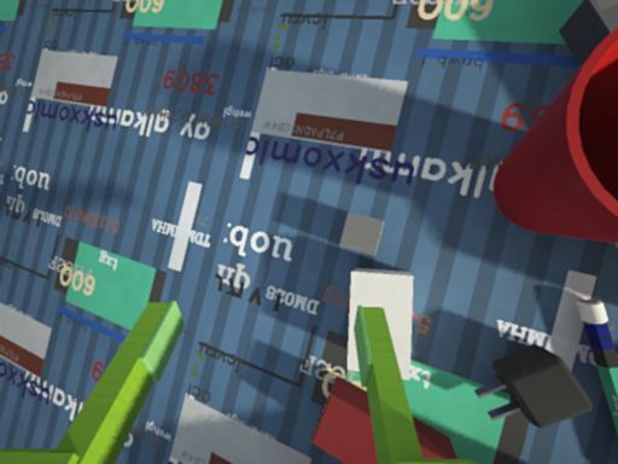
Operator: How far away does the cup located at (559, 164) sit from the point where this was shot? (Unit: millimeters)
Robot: The depth is 89 mm.
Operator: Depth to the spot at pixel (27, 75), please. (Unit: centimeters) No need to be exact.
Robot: Roughly 29 cm.
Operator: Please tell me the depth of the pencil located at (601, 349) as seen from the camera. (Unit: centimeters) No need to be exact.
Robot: Around 14 cm.
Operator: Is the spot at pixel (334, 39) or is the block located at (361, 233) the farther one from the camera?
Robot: I think the spot at pixel (334, 39).
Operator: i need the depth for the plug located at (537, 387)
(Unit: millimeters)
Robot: The depth is 136 mm.
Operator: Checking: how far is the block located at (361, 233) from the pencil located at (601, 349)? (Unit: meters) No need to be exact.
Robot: Roughly 0.14 m in a straight line.
